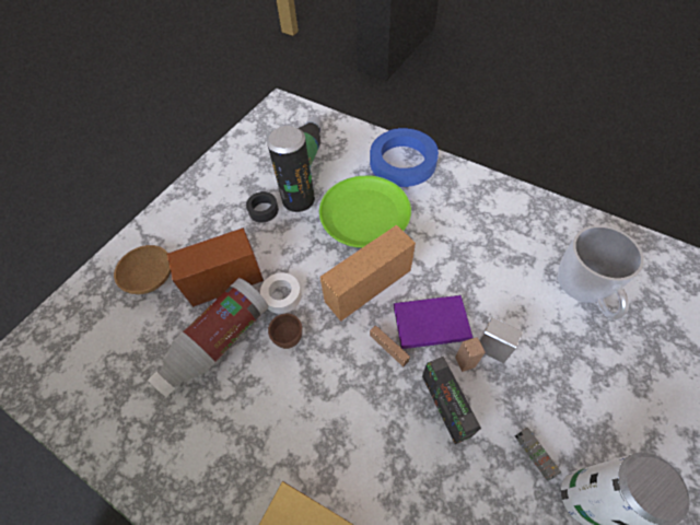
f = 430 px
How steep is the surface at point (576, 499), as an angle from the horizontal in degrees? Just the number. 90
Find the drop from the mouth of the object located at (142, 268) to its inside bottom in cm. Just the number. 1.8
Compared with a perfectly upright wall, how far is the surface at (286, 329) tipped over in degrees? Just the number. 89
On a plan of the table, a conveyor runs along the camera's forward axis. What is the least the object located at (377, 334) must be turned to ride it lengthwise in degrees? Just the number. 41
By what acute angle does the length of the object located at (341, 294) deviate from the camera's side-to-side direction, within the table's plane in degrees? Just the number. 38
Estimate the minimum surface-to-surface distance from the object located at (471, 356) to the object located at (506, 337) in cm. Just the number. 1.0
